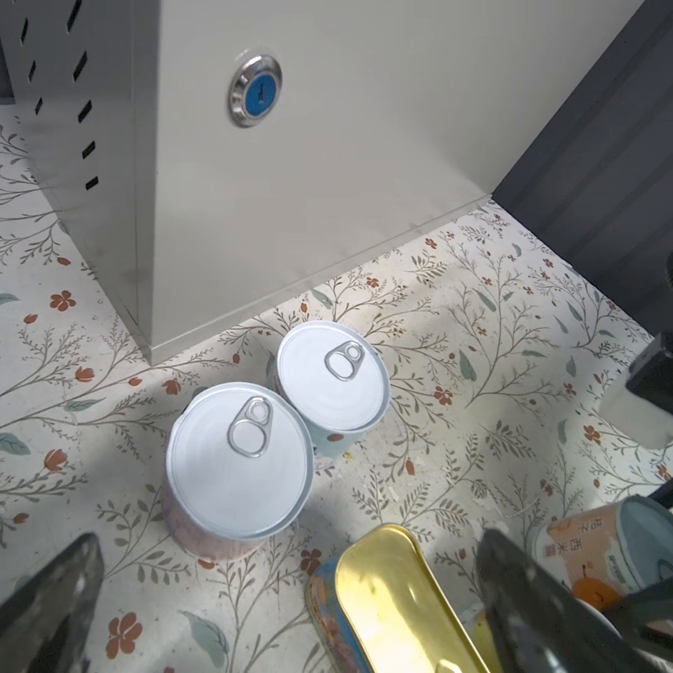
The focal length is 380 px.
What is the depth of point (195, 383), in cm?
27.0
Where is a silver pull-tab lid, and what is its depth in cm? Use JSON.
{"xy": [255, 414], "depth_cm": 20.4}
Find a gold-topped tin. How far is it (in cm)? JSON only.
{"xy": [386, 622], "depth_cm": 17.9}
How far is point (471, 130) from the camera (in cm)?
34.7
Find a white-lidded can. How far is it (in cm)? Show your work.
Position in the image: (240, 454)
Edges: (166, 466), (311, 479)
Size in pixels = √((311 - 166)² + (479 - 466)²) = 146 px
True size ≈ 7.2 cm
Depth = focal length · true size / size in pixels = 380 · 7.2 / 146 = 18.7 cm
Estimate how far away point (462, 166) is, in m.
0.40
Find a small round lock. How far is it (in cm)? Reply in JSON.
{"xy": [259, 78], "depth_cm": 15.4}
